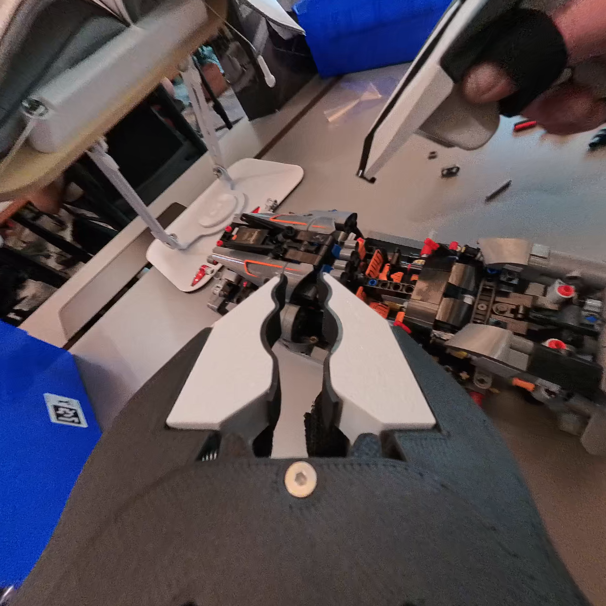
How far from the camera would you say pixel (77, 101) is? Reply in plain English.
Roughly 0.176 metres from the viewpoint.
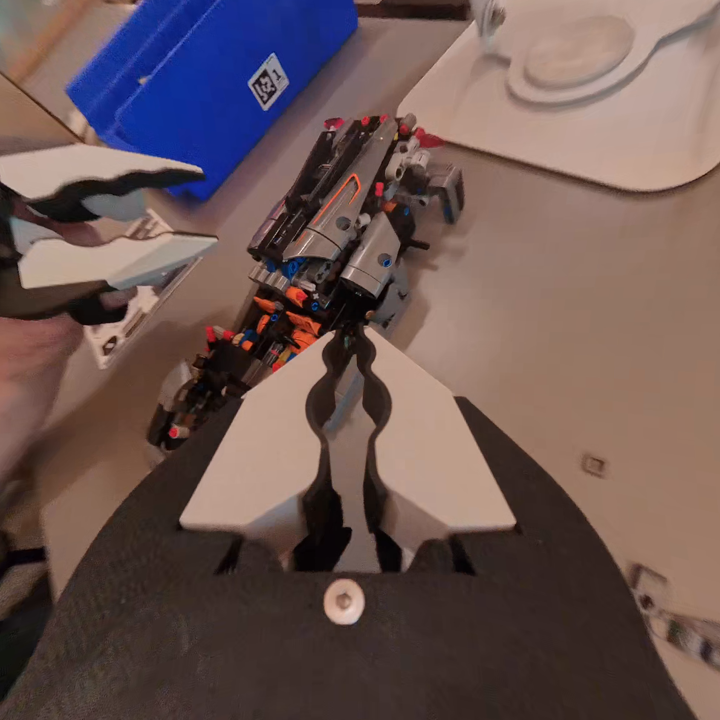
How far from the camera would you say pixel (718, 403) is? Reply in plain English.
Roughly 0.149 metres from the viewpoint.
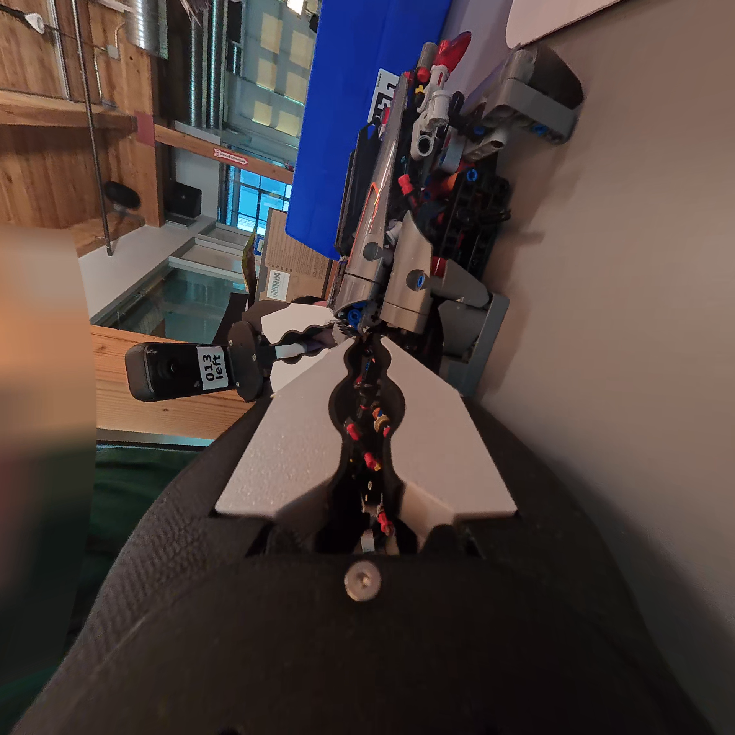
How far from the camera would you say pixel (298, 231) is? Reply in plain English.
Roughly 0.331 metres from the viewpoint.
